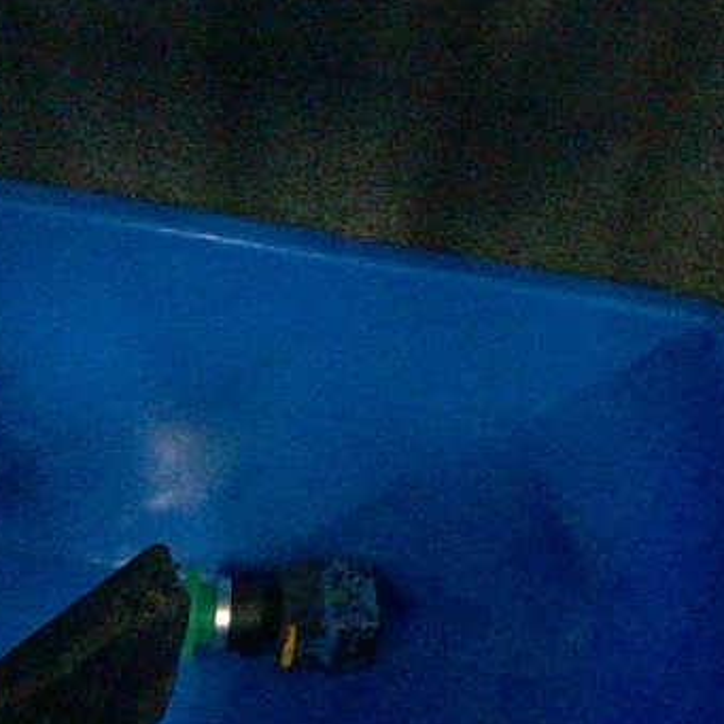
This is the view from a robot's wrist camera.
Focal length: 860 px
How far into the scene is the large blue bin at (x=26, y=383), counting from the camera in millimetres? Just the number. 323
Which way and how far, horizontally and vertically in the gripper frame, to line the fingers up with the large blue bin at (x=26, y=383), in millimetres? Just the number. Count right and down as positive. -175, 92
